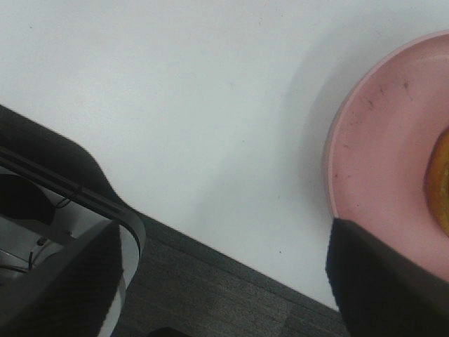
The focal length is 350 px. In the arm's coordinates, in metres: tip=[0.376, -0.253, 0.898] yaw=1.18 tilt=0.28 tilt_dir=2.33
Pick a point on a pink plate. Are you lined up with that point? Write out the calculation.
Pink plate: pixel (379, 147)
Where the gripper would land: (196, 175)
Error right in the image ≈ 0.140 m
Error up in the image ≈ 0.022 m
Image right, in the arm's axes = (cos(yaw), sin(yaw)) = (cos(1.18), sin(1.18)) = (0.381, 0.925)
Image up, in the arm's axes = (-sin(yaw), cos(yaw)) = (-0.925, 0.381)
Move = error right · image right + error up · image up = 0.140 · (0.381, 0.925) + 0.022 · (-0.925, 0.381) = (0.033, 0.138) m
Goal = tip + move = (0.376, -0.253) + (0.033, 0.138) = (0.409, -0.115) m
Distance to move = √(0.033² + 0.138²) = 0.142 m
Lined up (within 0.02 m)? 0.142 ≥ 0.02, so no
